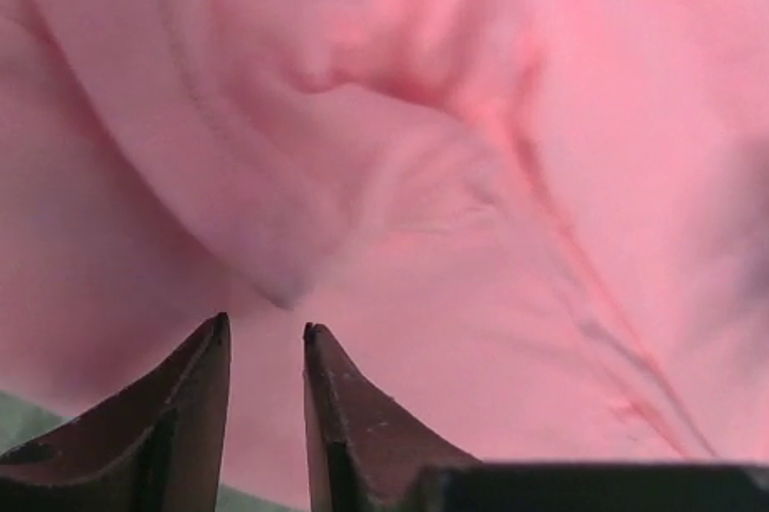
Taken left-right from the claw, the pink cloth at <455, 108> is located 0.048 m to the right.
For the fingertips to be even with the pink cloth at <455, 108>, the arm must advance 0.059 m.
